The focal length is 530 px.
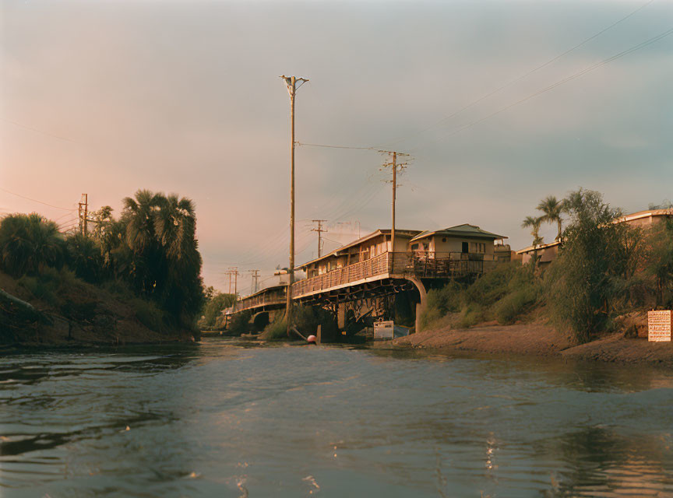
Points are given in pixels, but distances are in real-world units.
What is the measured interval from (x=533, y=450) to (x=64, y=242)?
3345cm

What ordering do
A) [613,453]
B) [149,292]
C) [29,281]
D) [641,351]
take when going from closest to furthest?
[613,453]
[641,351]
[29,281]
[149,292]

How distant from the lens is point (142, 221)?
3853 centimetres

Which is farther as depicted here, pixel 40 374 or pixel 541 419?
pixel 40 374

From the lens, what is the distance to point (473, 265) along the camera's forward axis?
37.2 m

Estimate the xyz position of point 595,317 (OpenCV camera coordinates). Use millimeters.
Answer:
(9742, 2564, 20062)

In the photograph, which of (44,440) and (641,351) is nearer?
(44,440)

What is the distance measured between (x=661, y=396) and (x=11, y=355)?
17.8 metres

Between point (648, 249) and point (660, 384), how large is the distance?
1141cm

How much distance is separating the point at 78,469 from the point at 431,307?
30.3m

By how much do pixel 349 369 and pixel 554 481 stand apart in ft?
31.7

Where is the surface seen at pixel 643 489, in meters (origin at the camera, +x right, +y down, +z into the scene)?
(2.27, 1.78, 3.94)

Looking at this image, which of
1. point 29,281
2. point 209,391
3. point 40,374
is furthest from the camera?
point 29,281

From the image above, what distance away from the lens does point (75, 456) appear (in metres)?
4.67

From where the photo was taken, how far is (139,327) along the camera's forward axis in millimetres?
31641

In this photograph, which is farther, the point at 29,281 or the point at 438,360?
the point at 29,281

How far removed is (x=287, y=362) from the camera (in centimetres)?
1603

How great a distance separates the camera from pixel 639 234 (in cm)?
2005

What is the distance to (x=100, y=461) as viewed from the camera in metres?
4.55

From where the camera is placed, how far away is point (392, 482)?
411 cm

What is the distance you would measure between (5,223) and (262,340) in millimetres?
22264

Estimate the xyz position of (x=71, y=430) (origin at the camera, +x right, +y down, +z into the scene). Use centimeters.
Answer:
(-285, 195, 572)

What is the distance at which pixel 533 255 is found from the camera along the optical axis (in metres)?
32.6
